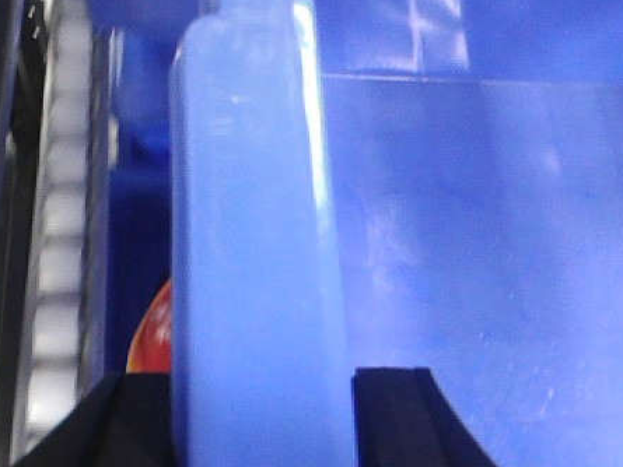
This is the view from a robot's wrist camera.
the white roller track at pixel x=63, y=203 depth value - 0.416 m.
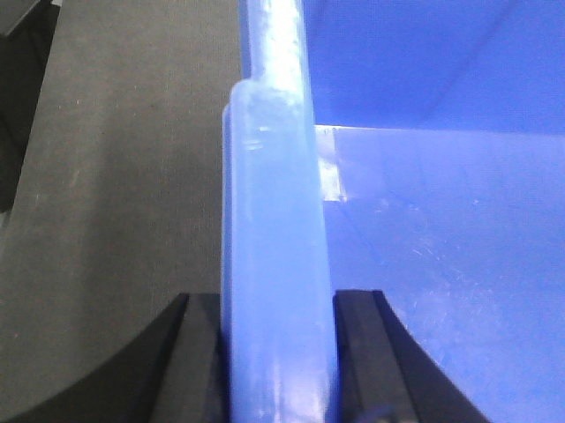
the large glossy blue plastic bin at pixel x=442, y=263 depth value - 0.295 m.
